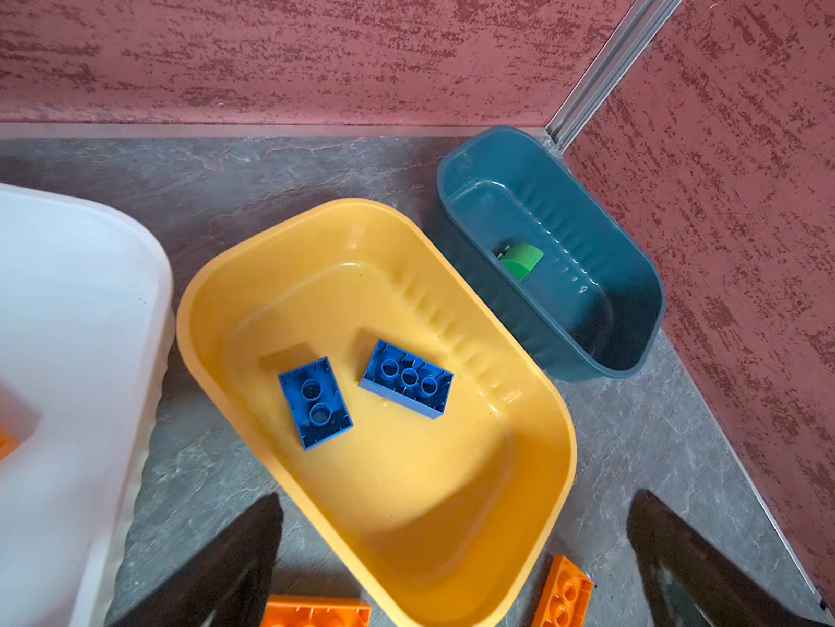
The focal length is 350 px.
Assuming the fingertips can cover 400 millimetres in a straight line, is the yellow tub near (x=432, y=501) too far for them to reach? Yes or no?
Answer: no
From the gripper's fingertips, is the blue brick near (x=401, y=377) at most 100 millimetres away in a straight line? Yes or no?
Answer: no
